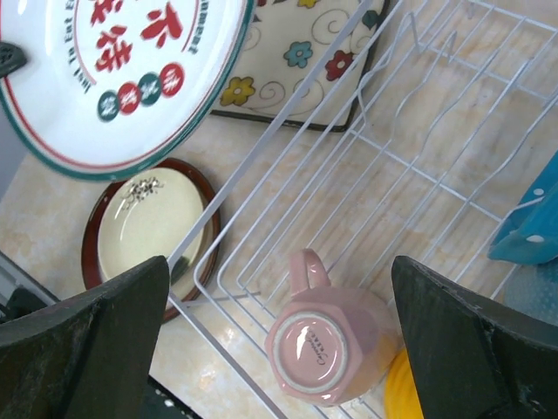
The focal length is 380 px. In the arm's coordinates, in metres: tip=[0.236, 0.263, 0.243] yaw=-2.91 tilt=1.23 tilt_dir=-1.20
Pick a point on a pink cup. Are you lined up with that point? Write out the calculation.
Pink cup: at (332, 338)
Spot straight below the gripper: (345, 295)
Gap right in the picture ≈ -0.004 m
Gap up in the picture ≈ -0.028 m
Picture right, in the arm's axes = (cos(yaw), sin(yaw)) = (cos(-2.91), sin(-2.91)) = (-0.973, -0.230)
Picture up, in the arm's axes = (-sin(yaw), cos(yaw)) = (0.230, -0.973)
Move = gap right · picture right + gap up · picture up = -0.004 · (-0.973, -0.230) + (-0.028) · (0.230, -0.973) = (-0.003, 0.028) m
Target = tip + move = (0.236, 0.263) + (-0.003, 0.028) = (0.233, 0.291) m
Length of the move = √((-0.003)² + 0.028²) = 0.028 m
Lined up (within 0.02 m)? 0.028 ≥ 0.02, so no
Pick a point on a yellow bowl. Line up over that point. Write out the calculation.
Yellow bowl: at (402, 396)
Spot straight below the gripper: (345, 295)
Gap right in the picture ≈ 0.025 m
Gap up in the picture ≈ -0.069 m
Picture right, in the arm's axes = (cos(yaw), sin(yaw)) = (cos(-2.91), sin(-2.91)) = (-0.973, -0.230)
Picture up, in the arm's axes = (-sin(yaw), cos(yaw)) = (0.230, -0.973)
Move = gap right · picture right + gap up · picture up = 0.025 · (-0.973, -0.230) + (-0.069) · (0.230, -0.973) = (-0.040, 0.061) m
Target = tip + move = (0.236, 0.263) + (-0.040, 0.061) = (0.196, 0.324) m
Length of the move = √((-0.040)² + 0.061²) = 0.073 m
Lined up already (within 0.02 m)? 0.073 ≥ 0.02, so no
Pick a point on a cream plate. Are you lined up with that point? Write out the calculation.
Cream plate: at (155, 207)
Spot straight below the gripper: (345, 295)
Gap right in the picture ≈ -0.251 m
Gap up in the picture ≈ 0.125 m
Picture right, in the arm's axes = (cos(yaw), sin(yaw)) = (cos(-2.91), sin(-2.91)) = (-0.973, -0.230)
Picture up, in the arm's axes = (-sin(yaw), cos(yaw)) = (0.230, -0.973)
Move = gap right · picture right + gap up · picture up = -0.251 · (-0.973, -0.230) + 0.125 · (0.230, -0.973) = (0.273, -0.064) m
Target = tip + move = (0.236, 0.263) + (0.273, -0.064) = (0.509, 0.199) m
Length of the move = √(0.273² + (-0.064)²) = 0.280 m
Lined up (within 0.02 m)? 0.280 ≥ 0.02, so no
